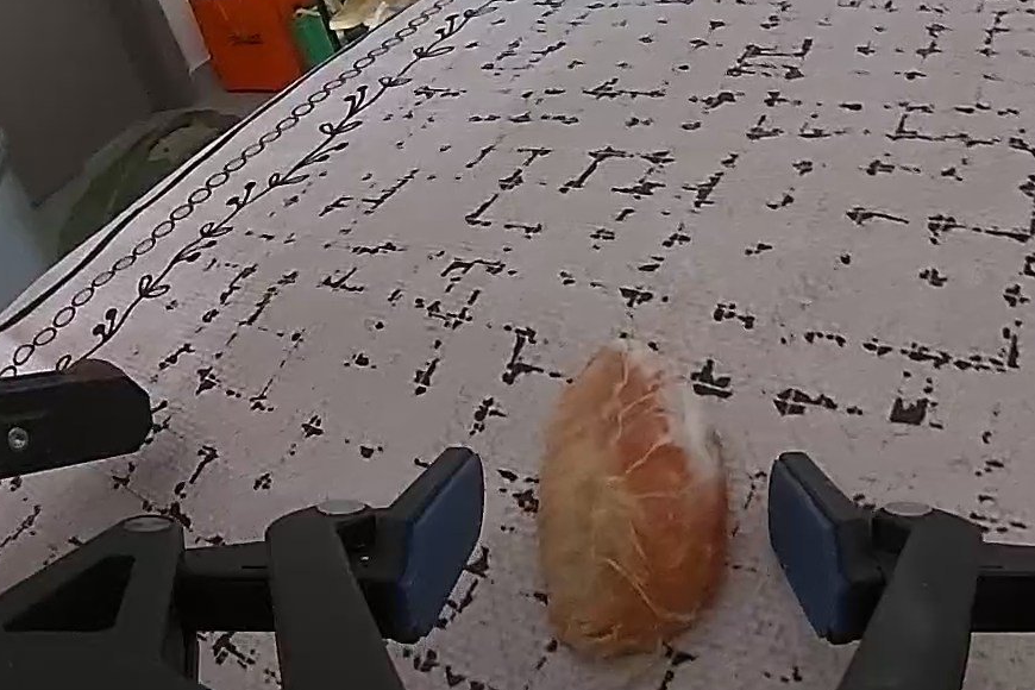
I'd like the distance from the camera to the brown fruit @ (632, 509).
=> 14.3 centimetres
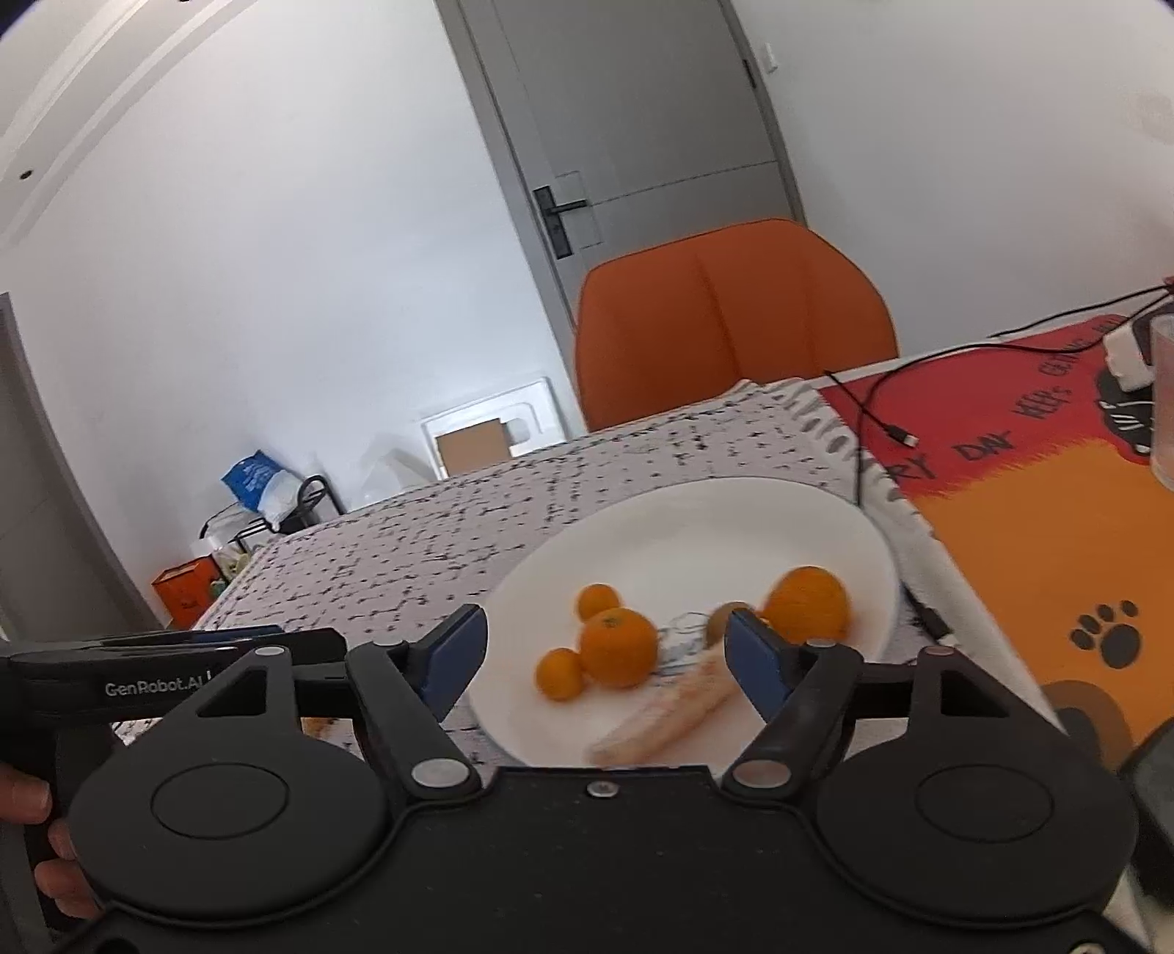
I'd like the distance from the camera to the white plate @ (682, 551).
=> 31.2 centimetres
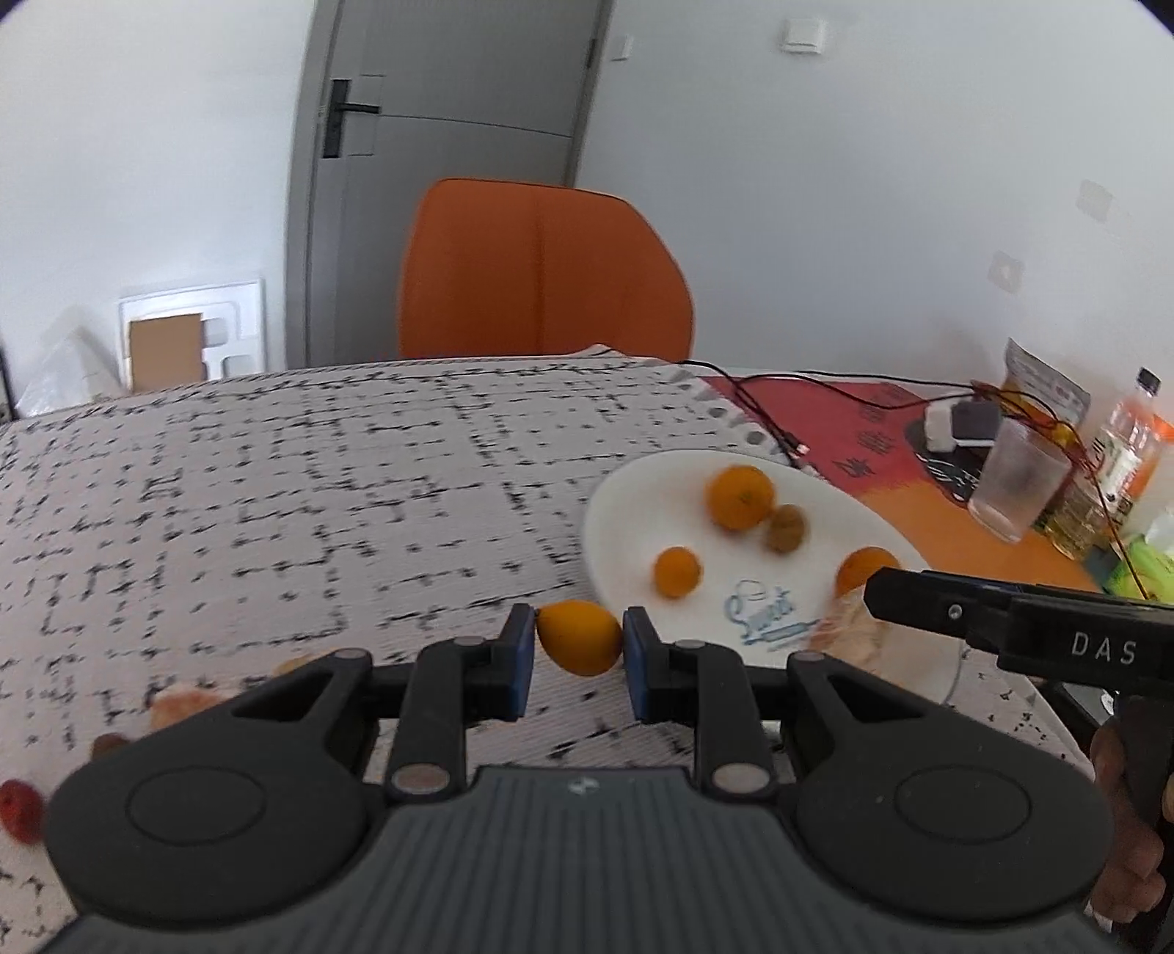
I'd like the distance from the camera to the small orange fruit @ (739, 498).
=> 30.0 centimetres
